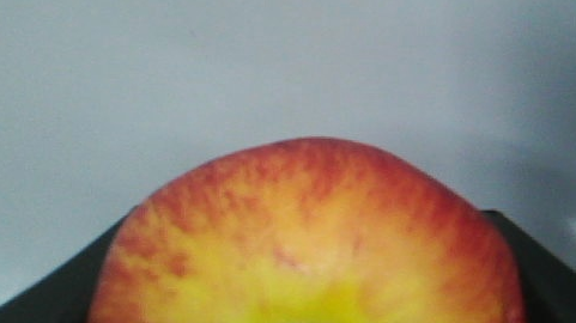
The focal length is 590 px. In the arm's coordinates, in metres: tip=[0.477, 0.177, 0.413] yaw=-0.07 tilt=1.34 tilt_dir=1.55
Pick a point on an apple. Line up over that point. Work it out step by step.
Apple: at (307, 243)
Spot straight below the gripper: (320, 250)
Error right in the picture ≈ 0.004 m
Error up in the picture ≈ -0.028 m
Picture right, in the arm's axes = (cos(yaw), sin(yaw)) = (cos(-0.07), sin(-0.07)) = (0.998, -0.070)
Picture up, in the arm's axes = (-sin(yaw), cos(yaw)) = (0.070, 0.998)
Move = error right · picture right + error up · picture up = 0.004 · (0.998, -0.070) + (-0.028) · (0.070, 0.998) = (0.002, -0.028) m
Goal = tip + move = (0.477, 0.177) + (0.002, -0.028) = (0.479, 0.149) m
Length of the move = √(0.002² + (-0.028)²) = 0.028 m
Lined up before the move (within 0.02 m)? 0.028 ≥ 0.02, so no
